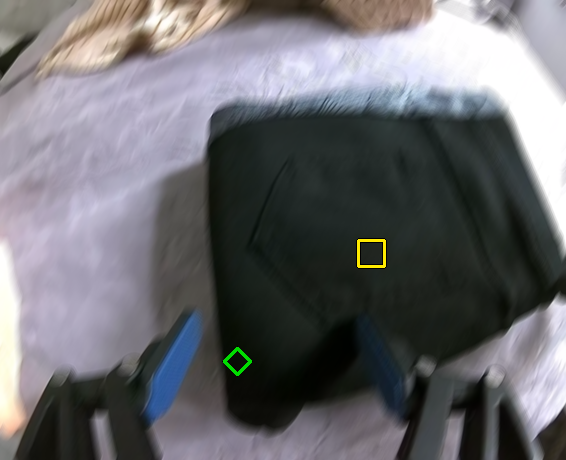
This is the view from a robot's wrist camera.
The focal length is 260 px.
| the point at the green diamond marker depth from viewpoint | 11.4 cm |
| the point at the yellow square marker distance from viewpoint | 13.1 cm |
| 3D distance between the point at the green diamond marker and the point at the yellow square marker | 8.9 cm |
